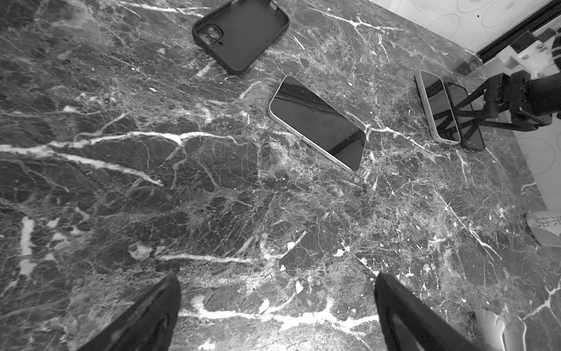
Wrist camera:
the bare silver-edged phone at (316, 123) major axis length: 14.7 cm
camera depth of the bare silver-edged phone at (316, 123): 26.6 cm
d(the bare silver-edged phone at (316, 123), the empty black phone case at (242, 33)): 15.5 cm
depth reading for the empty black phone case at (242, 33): 27.1 cm
